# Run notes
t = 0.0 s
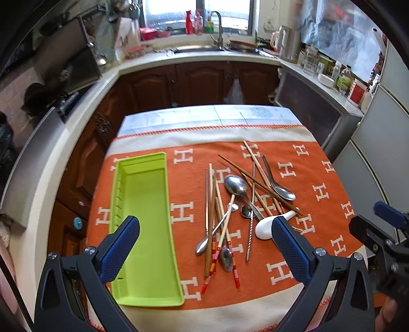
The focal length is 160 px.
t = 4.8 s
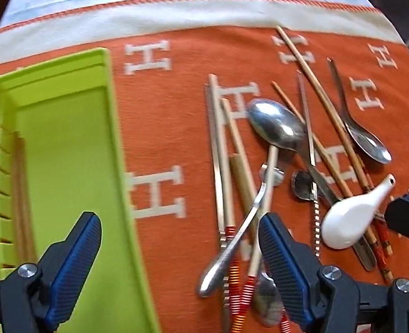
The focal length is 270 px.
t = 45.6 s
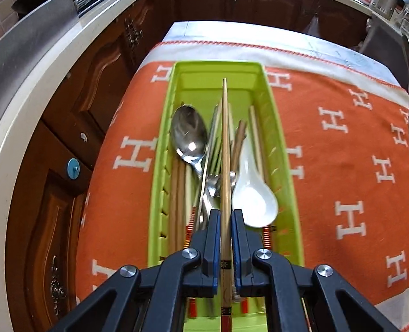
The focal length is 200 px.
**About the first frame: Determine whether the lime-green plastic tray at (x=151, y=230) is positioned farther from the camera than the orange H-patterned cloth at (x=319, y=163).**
no

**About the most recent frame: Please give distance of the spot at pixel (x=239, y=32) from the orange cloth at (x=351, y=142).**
34.0 cm

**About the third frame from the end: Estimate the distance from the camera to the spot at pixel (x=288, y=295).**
19.5 cm

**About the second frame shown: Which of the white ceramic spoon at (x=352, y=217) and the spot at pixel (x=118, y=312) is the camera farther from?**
the white ceramic spoon at (x=352, y=217)

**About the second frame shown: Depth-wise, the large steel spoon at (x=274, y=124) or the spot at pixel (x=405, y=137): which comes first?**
the large steel spoon at (x=274, y=124)

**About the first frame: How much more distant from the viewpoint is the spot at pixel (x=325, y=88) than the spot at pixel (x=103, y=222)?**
28.0 cm

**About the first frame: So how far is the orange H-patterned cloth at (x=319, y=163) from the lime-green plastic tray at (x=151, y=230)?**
48.8 cm

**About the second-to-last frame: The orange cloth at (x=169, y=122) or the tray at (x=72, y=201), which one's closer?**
the tray

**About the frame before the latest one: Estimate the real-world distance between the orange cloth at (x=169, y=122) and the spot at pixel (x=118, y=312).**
17.1 cm

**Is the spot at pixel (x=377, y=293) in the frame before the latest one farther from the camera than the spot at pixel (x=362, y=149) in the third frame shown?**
no

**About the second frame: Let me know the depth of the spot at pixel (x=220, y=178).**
23.1 cm

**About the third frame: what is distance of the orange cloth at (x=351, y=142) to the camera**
22.8 cm

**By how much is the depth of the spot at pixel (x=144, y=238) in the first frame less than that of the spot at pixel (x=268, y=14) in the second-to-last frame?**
4.9 cm

